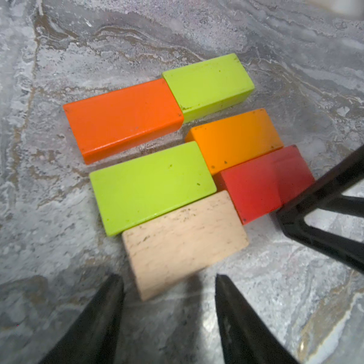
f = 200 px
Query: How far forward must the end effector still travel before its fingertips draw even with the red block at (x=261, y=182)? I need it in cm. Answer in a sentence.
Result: Moving straight along its axis, the tool tip reaches the level of the red block at (x=261, y=182) after 3.1 centimeters.
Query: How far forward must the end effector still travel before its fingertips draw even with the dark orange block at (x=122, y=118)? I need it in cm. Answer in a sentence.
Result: Moving straight along its axis, the tool tip reaches the level of the dark orange block at (x=122, y=118) after 4.0 centimeters.
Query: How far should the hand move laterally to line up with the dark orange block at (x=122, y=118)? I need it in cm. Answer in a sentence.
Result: Compared with the fingertips, the dark orange block at (x=122, y=118) sits off to the side by 2.4 centimeters left.
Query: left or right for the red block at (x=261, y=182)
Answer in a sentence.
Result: Measured against the claw, the red block at (x=261, y=182) lies right.
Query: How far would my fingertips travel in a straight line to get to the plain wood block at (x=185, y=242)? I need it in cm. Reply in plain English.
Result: Straight-line range from the fingertips to the plain wood block at (x=185, y=242): 2.3 centimeters.
